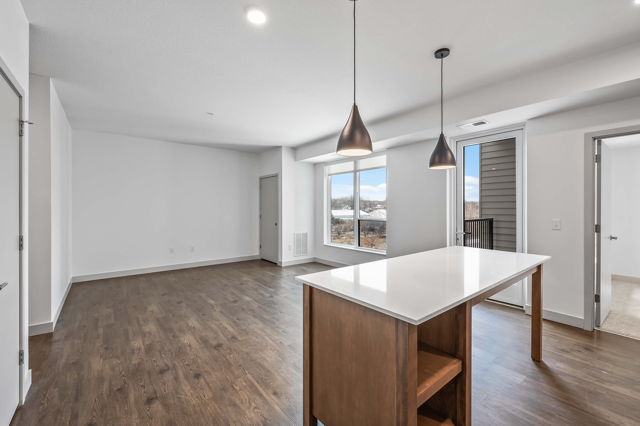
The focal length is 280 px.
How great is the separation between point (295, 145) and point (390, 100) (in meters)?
2.92

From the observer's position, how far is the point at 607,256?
10.1 feet

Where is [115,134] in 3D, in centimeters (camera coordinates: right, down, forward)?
(-383, -146, 523)

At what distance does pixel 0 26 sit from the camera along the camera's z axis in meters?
1.54

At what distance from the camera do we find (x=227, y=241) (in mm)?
6566

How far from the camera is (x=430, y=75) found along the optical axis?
9.34 feet

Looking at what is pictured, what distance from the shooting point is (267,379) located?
2.12 m

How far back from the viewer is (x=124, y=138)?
5.32 metres

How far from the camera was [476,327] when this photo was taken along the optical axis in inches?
119

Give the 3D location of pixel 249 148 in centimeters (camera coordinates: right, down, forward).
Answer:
(-162, -148, 639)

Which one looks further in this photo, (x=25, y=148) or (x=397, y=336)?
(x=25, y=148)

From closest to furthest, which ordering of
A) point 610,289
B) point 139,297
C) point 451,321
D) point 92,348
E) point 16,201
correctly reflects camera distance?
point 451,321
point 16,201
point 92,348
point 610,289
point 139,297

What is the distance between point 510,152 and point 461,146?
2.03 feet

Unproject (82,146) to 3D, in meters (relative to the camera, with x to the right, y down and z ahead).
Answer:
(-4.20, -1.18, 4.93)

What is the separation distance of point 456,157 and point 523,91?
133cm

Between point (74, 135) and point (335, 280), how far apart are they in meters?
5.72

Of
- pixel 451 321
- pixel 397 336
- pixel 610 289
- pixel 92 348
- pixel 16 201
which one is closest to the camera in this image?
pixel 397 336

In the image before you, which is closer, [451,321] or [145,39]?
[451,321]

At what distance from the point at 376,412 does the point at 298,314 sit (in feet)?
7.29

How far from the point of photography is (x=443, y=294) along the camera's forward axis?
1392mm

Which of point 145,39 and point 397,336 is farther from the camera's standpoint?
point 145,39

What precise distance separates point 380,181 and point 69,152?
5.32 metres

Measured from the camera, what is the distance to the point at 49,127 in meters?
2.90
